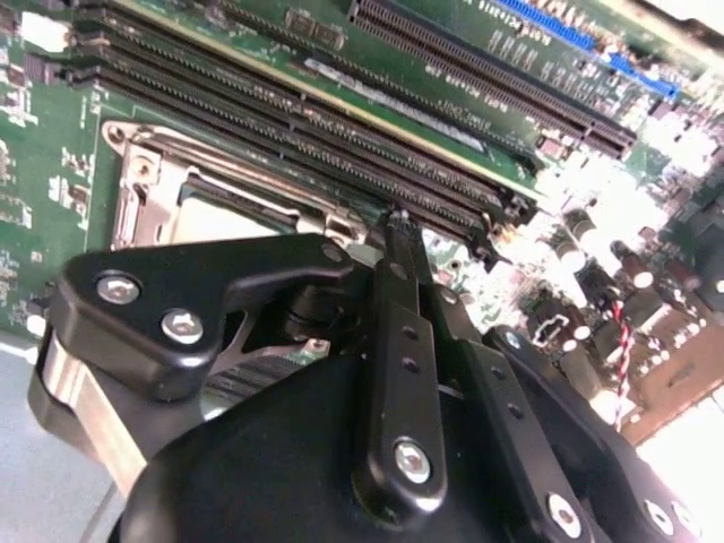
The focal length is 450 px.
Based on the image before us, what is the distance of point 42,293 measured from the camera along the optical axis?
0.624ft

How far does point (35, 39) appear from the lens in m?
0.12

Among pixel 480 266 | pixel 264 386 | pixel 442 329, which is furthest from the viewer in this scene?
pixel 264 386

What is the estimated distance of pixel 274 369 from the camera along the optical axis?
0.665ft

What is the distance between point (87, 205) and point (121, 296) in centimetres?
11.6

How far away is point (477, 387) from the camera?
86 mm

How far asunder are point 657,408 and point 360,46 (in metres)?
0.16

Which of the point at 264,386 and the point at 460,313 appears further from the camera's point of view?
the point at 264,386

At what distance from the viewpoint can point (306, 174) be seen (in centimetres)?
14.9

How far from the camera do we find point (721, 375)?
144mm

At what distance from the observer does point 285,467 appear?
61 millimetres

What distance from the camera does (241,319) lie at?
0.327ft

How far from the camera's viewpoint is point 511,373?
94 millimetres

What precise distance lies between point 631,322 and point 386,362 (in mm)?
126

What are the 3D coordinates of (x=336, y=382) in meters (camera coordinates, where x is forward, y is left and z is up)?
(0.081, 0.004, -0.020)

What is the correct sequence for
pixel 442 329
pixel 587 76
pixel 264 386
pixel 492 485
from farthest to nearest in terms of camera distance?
pixel 264 386, pixel 587 76, pixel 442 329, pixel 492 485

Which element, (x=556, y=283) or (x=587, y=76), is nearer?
(x=587, y=76)

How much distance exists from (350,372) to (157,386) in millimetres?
33

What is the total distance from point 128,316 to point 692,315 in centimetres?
17.6

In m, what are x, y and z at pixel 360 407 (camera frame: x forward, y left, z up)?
(0.075, 0.000, -0.023)

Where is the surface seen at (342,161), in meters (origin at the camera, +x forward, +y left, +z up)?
(0.145, 0.006, 0.035)

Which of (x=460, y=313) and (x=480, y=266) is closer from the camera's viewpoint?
(x=460, y=313)

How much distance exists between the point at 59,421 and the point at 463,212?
123 mm
